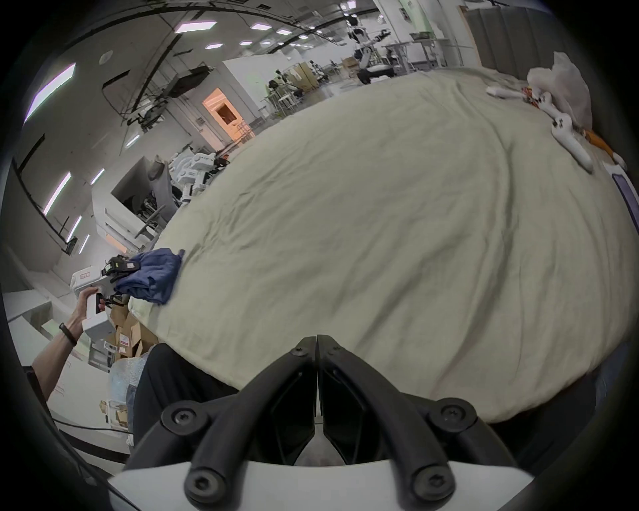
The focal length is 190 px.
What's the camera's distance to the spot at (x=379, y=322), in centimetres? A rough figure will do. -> About 14 cm.
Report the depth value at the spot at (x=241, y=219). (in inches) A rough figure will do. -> About 14 in.
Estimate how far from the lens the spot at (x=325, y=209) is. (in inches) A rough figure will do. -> About 10 in.
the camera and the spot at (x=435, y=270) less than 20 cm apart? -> Yes.
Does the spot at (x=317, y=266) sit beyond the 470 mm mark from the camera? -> No.
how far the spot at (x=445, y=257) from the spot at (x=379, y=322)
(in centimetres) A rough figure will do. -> About 8 cm.
